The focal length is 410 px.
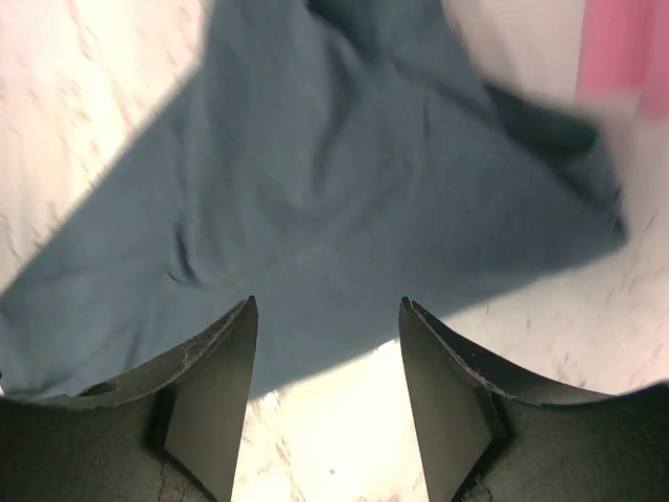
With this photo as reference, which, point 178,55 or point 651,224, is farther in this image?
point 178,55

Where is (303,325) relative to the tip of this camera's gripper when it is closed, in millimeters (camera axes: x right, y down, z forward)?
(-16, 26, 109)

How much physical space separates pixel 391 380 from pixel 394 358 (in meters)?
0.013

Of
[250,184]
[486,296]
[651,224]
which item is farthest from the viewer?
[250,184]

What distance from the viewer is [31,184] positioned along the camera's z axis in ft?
1.374

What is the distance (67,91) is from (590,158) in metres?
0.420

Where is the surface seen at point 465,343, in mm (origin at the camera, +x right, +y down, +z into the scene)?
(33, 23, 101)

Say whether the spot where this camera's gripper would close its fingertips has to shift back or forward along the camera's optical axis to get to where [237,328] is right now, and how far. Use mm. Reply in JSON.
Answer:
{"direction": "back", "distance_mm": 33}

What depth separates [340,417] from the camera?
0.251 m

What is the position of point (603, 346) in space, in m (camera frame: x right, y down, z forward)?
(0.120, 0.042, 0.178)

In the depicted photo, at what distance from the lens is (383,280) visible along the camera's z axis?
22.8 centimetres

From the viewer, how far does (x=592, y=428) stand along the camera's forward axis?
0.044 metres

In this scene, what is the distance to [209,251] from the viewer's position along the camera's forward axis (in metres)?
0.295

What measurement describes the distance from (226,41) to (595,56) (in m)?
0.221

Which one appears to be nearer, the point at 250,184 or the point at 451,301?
the point at 451,301

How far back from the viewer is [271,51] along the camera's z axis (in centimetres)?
25.3

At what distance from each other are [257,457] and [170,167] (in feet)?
0.729

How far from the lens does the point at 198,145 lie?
0.959ft

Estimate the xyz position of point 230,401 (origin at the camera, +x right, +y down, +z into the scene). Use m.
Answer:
(-0.027, 0.040, 0.109)

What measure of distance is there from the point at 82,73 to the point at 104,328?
0.751ft

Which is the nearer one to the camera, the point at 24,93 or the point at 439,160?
the point at 439,160

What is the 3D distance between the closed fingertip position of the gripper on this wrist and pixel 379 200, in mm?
95

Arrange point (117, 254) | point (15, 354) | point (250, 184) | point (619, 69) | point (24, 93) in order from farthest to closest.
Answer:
point (15, 354), point (24, 93), point (117, 254), point (250, 184), point (619, 69)

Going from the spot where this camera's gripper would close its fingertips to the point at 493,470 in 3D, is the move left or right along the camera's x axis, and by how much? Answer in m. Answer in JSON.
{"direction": "right", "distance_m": 0.027}

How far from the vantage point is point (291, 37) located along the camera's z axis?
24.5 centimetres

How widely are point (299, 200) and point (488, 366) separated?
18.3cm

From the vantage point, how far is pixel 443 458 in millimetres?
92
